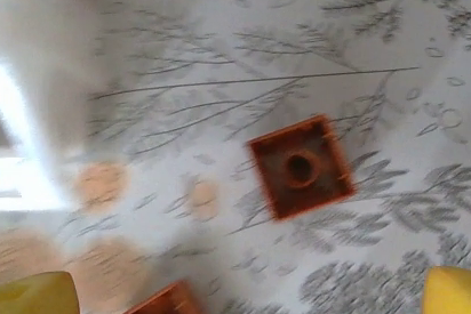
**Question:** Where is the loose brown lego at (301,168) left-right relative to the gripper fingers, and how far?
**Answer:** right by 0.02 m

**Question:** Give me the depth of the loose brown lego at (301,168).
**Answer:** 0.16 m

